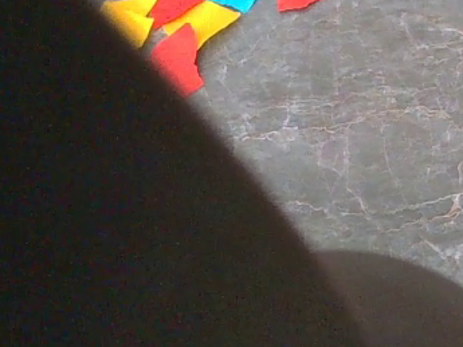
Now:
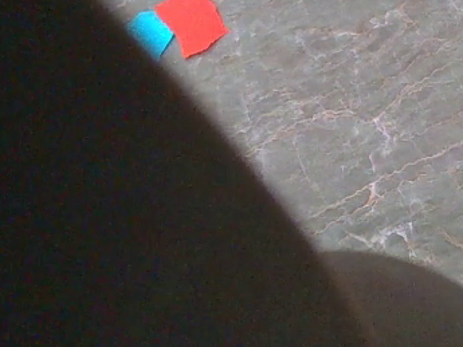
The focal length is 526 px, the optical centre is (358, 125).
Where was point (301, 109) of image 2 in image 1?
[394, 97]
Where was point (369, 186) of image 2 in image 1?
[453, 197]
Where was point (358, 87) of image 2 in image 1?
[458, 91]
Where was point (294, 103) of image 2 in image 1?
[388, 90]
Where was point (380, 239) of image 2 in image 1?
[455, 253]
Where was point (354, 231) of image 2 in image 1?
[430, 238]
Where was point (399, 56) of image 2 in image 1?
out of view
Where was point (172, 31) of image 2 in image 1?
out of view
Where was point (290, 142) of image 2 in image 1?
[377, 129]
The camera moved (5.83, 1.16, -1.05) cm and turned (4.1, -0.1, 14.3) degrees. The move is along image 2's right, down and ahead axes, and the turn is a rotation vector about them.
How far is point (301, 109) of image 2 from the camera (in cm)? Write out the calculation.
In image 1: (394, 97)
Lens distortion: small
With the camera's turn undone = (394, 97) rotated by (-4.1, 0.1, -14.3) degrees = (391, 126)
Disparity in x = 391 − 301 = 90 px
Pixels from centre = 391 − 358 = 33 px
Depth = (focal length × move right − pixels from centre × move ahead) / disparity = (526 × 5.83 − 33 × (-1.05)) / 90 = (3066.58 − (-34.65)) / 90 = 3101.23 / 90 = 34.5 cm
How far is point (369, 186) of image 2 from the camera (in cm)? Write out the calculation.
In image 1: (453, 197)
Lens distortion: small
With the camera's turn undone = (453, 197) rotated by (-4.1, 0.1, -14.3) degrees = (475, 209)
Disparity in x = 475 − 369 = 106 px
Pixels from centre = 475 − 358 = 117 px
Depth = (focal length × move right − pixels from centre × move ahead) / disparity = (526 × 5.83 − 117 × (-1.05)) / 106 = (3066.58 − (-122.85)) / 106 = 3189.43 / 106 = 30.1 cm
